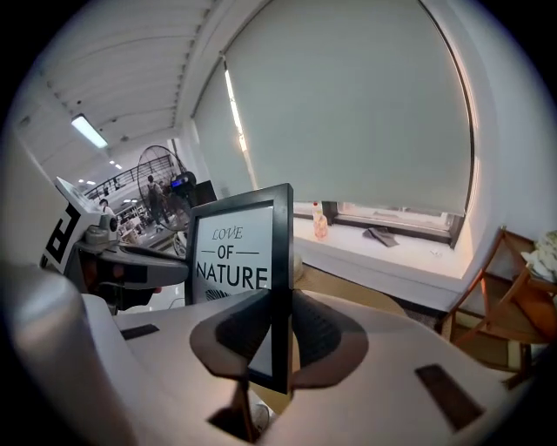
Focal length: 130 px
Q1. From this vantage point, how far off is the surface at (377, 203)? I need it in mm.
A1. 786mm

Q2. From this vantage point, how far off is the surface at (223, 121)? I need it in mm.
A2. 1629mm

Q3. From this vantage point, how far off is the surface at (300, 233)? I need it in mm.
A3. 1215mm

